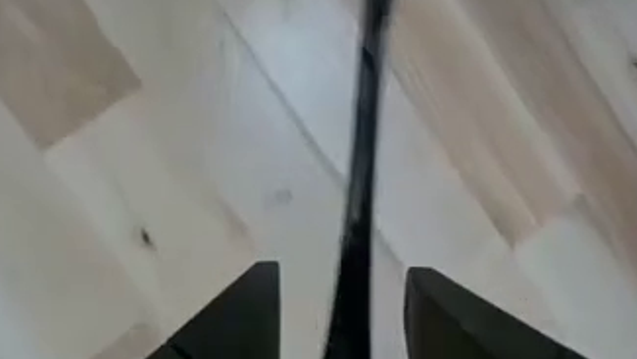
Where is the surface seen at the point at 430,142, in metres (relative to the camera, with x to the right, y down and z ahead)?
(0.047, -0.016, 0.274)

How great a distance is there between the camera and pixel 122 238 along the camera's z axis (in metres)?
0.24

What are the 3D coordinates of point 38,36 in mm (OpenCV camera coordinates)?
(-107, -54, 237)

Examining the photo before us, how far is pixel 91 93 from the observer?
0.24 meters

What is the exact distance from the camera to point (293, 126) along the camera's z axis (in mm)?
260

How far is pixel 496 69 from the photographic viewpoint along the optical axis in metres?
0.28

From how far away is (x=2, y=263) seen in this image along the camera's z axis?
0.757 feet

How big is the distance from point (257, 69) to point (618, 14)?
0.17 meters

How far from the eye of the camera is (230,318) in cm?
7.9

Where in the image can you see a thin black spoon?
[369,63]

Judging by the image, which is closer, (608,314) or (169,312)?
(169,312)

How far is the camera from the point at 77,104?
0.786 feet

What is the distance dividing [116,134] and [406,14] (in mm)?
131

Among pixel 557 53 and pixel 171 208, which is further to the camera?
pixel 557 53

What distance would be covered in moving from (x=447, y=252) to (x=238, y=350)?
8.40 inches

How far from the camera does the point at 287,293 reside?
25.7cm

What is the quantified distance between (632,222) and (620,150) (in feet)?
0.11
